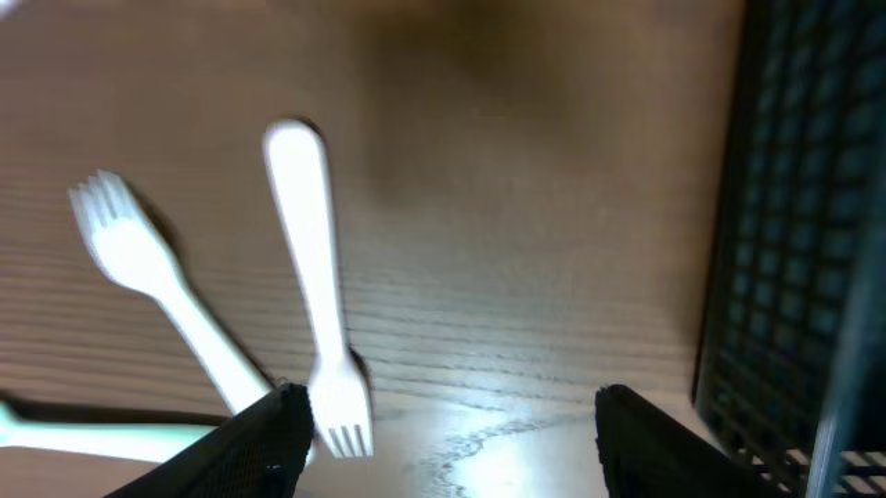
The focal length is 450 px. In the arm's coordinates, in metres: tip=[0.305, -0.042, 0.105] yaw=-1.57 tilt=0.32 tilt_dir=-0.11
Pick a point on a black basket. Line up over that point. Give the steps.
Black basket: at (792, 358)
Where the gripper would land: (435, 289)
Gap right in the image ≈ 0.119 m
Gap up in the image ≈ -0.009 m
Image right, in the arm's axes = (cos(yaw), sin(yaw)) = (cos(-1.57), sin(-1.57)) = (0.001, -1.000)
Image up, in the arm's axes = (-sin(yaw), cos(yaw)) = (1.000, 0.001)
Move = gap right × image right + gap up × image up = 0.119 × (0.001, -1.000) + (-0.009) × (1.000, 0.001) = (-0.009, -0.119) m
New position = tip + move = (0.305, -0.042) + (-0.009, -0.119) = (0.296, -0.161) m
Distance to move = √((-0.009)² + (-0.119)²) = 0.119 m
Lined up before the move (within 0.02 m)? 0.119 ≥ 0.02, so no
